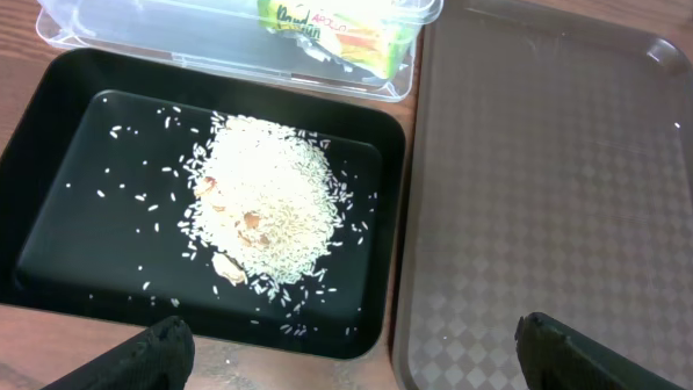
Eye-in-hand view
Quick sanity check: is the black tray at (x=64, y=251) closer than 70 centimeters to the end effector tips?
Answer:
Yes.
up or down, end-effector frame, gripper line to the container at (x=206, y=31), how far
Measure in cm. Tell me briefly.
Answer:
Looks like 6.2 centimeters up.
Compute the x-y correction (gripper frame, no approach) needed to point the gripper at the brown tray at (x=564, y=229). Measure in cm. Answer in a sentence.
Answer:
In the gripper's frame, pointing the fingers straight at the brown tray at (x=564, y=229) calls for a shift of 19.0 centimeters to the right and 9.8 centimeters down.
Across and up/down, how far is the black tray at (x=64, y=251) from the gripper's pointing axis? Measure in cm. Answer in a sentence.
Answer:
The gripper should go 20.9 centimeters to the left and 7.9 centimeters down.
